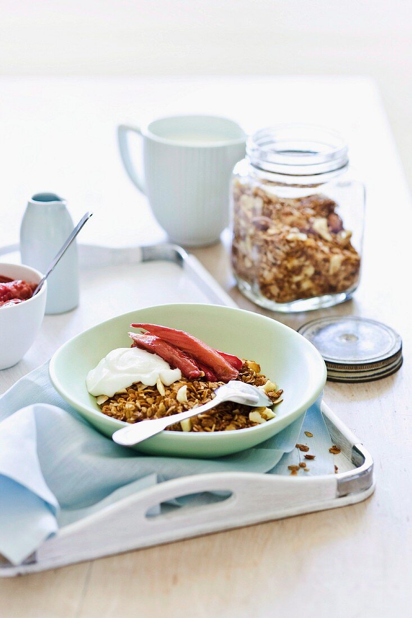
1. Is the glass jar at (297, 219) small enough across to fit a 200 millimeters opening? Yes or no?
yes
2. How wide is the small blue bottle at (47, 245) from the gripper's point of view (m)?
roughly 0.047 meters
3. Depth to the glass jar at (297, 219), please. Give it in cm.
roughly 93.1 centimeters
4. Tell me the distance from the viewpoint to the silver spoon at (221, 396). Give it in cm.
roughly 71.5 centimeters
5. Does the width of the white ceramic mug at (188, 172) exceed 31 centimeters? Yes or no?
no
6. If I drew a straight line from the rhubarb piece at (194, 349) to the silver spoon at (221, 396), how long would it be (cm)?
roughly 6.1 centimeters
